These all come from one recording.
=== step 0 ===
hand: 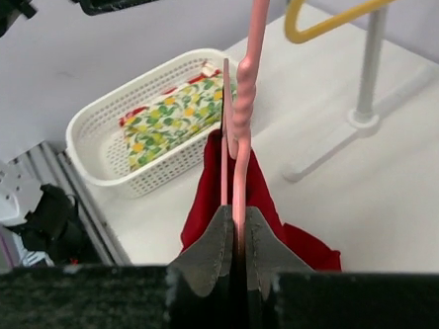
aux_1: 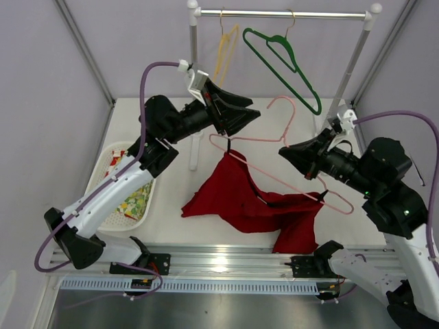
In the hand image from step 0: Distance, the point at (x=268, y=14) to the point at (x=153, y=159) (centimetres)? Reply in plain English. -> About 55.7cm.
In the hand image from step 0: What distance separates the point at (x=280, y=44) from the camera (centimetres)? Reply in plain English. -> 90.8cm from the camera.
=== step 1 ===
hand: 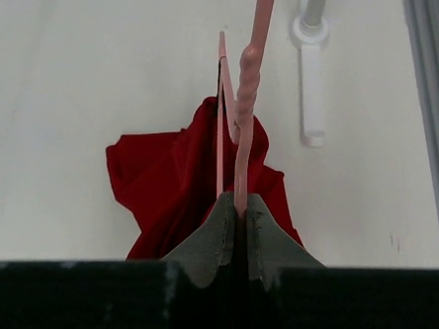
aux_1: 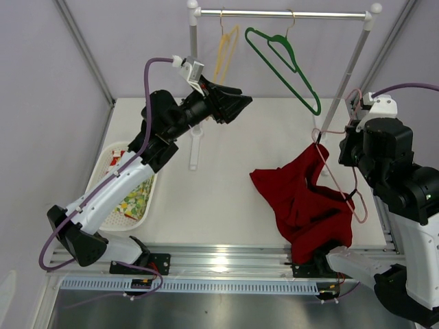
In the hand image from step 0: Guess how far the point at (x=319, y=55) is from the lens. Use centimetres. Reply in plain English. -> I'd say 85.1cm.
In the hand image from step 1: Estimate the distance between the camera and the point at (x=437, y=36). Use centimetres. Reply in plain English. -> The camera is 61.5cm from the point at (x=437, y=36).
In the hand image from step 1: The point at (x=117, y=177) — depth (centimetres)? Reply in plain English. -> About 55.9cm from the camera.
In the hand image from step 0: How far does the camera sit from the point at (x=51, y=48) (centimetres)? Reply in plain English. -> Depth: 77.7cm.
